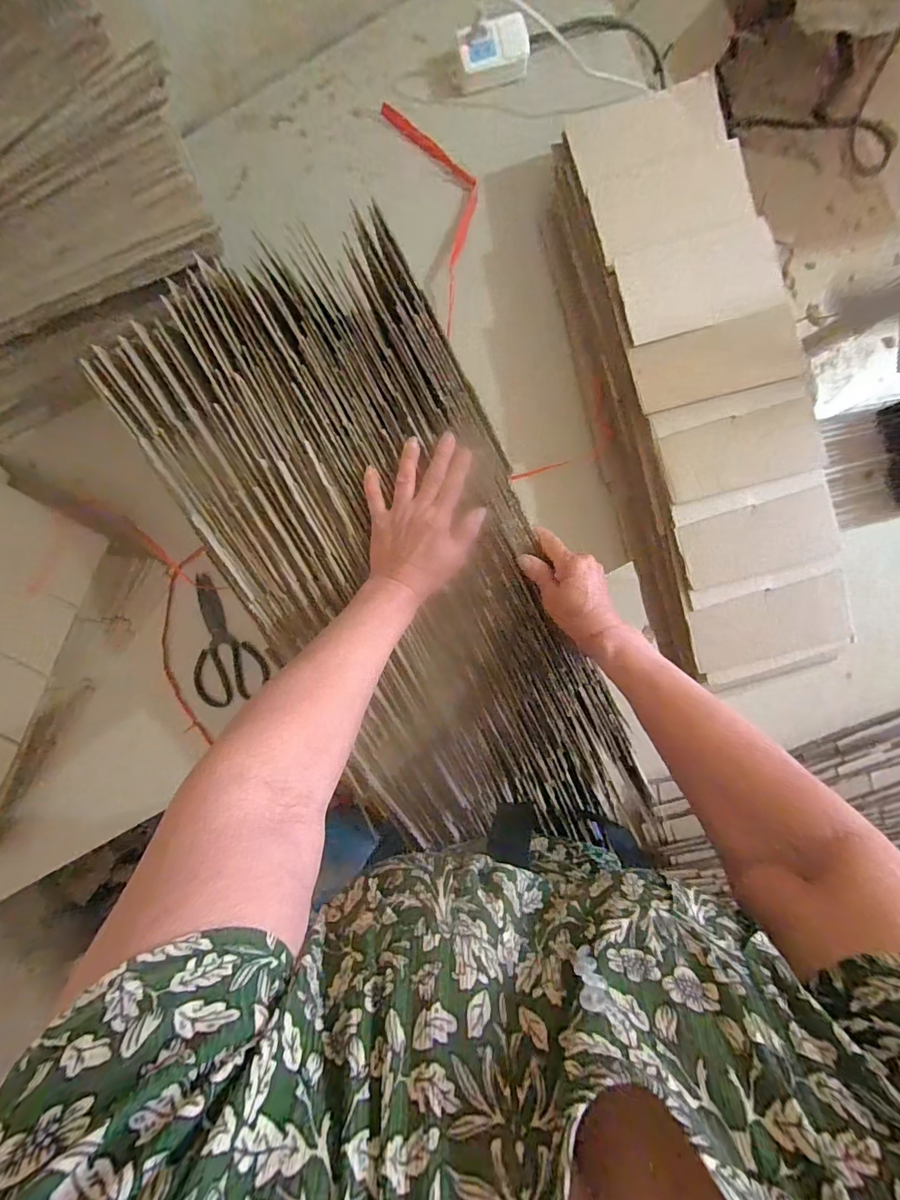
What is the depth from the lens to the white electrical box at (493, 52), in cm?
56.4
